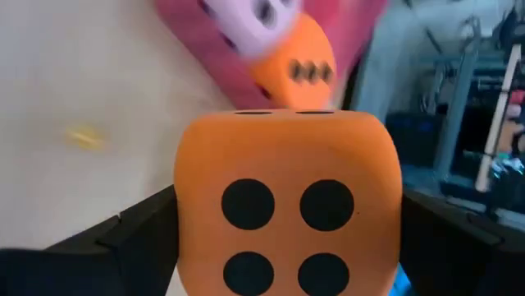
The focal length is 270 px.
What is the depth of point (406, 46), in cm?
242.8
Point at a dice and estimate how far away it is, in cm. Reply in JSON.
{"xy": [256, 21], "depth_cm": 18.1}
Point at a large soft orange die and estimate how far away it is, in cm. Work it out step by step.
Pixel: (289, 175)
Opposite edges: (178, 203), (400, 203)
Span in pixels = 400 - 178 = 222 px
Real span ≈ 7.2 cm
Depth = focal length * real span / span in pixels = 270 * 7.2 / 222 = 8.8 cm
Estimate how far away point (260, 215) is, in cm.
8.3
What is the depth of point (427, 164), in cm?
227.8
